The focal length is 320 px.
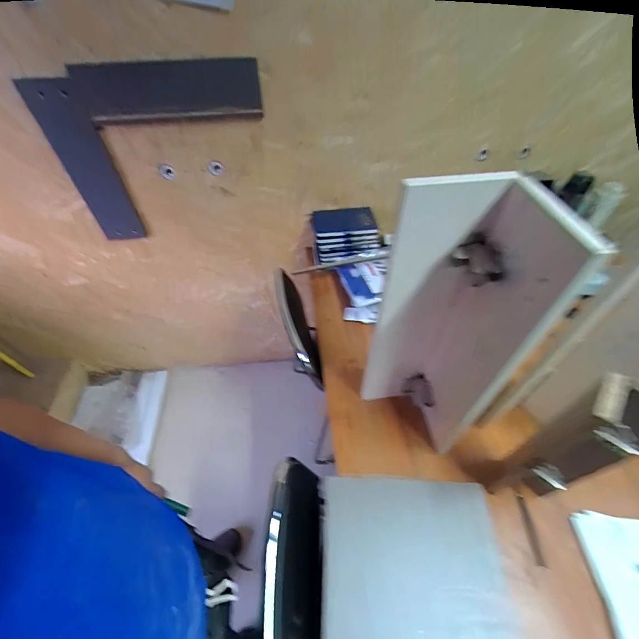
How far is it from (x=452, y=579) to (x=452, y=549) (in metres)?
0.046

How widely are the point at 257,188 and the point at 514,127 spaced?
85.4 cm

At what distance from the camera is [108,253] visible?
1.073 meters

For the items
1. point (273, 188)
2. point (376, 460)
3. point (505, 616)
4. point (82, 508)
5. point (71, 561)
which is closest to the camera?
point (71, 561)

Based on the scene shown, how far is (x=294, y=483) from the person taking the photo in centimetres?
72.5

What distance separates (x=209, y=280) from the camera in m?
1.238

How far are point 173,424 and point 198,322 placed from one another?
61.1cm

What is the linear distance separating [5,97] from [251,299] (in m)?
0.875

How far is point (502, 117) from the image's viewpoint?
1.023m

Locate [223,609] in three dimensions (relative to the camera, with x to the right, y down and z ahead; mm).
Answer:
(-146, 443, 493)

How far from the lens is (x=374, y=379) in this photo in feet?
2.510

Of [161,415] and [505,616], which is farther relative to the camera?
[161,415]

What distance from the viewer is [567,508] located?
664 millimetres

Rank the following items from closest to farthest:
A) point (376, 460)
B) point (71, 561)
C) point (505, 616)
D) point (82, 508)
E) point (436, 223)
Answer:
point (71, 561) < point (82, 508) < point (436, 223) < point (505, 616) < point (376, 460)

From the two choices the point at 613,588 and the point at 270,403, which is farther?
the point at 270,403

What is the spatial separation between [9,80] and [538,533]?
1.437 meters

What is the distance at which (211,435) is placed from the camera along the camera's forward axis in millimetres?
1656

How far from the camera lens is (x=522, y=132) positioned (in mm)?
1056

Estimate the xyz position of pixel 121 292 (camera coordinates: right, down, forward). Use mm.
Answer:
(-741, -101, 1206)

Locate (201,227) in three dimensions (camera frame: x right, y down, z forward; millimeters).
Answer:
(-392, -305, 1073)

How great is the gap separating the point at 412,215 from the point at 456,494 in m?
0.566

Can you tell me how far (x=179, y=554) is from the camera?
1.150 feet

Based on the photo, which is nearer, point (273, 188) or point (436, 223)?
point (436, 223)
